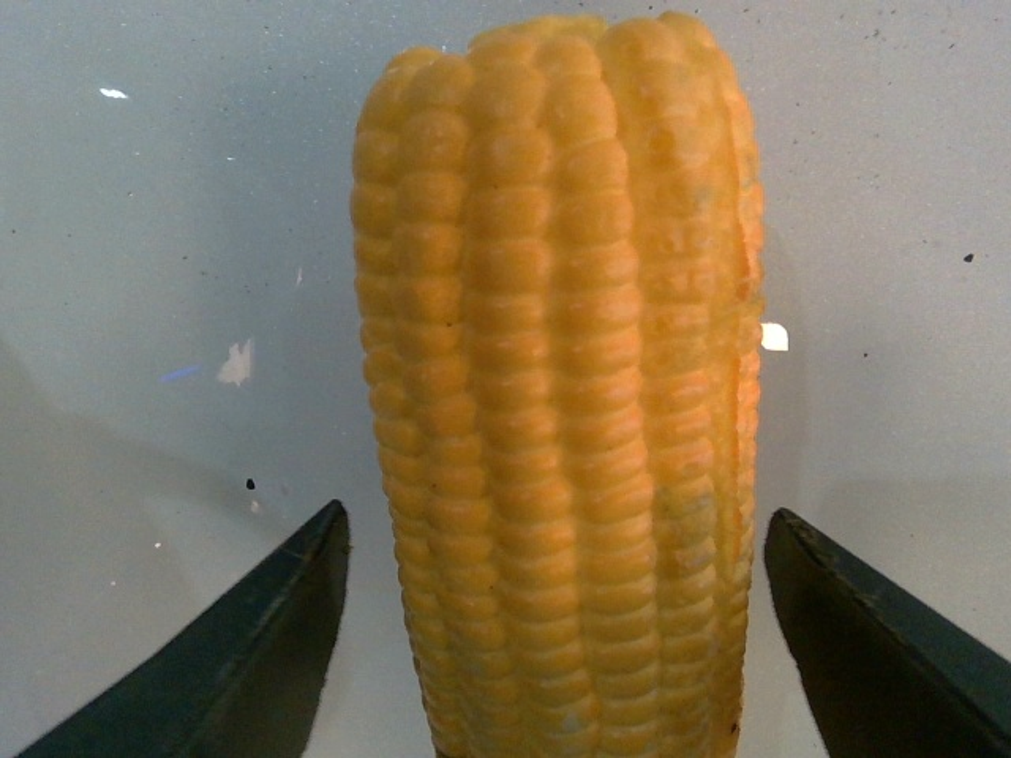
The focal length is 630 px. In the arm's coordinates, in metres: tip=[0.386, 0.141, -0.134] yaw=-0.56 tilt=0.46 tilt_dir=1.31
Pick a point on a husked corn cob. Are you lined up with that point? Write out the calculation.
Husked corn cob: pixel (561, 395)
Where the gripper would land: (554, 527)
Gap right in the picture ≈ 0.002 m
Gap up in the picture ≈ 0.025 m
Picture right, in the arm's axes = (cos(yaw), sin(yaw)) = (cos(-0.56), sin(-0.56)) = (0.847, -0.531)
Picture up, in the arm's axes = (-sin(yaw), cos(yaw)) = (0.531, 0.847)
Move = gap right × picture right + gap up × picture up = 0.002 × (0.847, -0.531) + 0.025 × (0.531, 0.847) = (0.015, 0.020) m
Target = tip + move = (0.386, 0.141) + (0.015, 0.020) = (0.401, 0.161) m
Distance to move = √(0.015² + 0.020²) = 0.025 m
Lined up (within 0.02 m)? 0.025 ≥ 0.02, so no
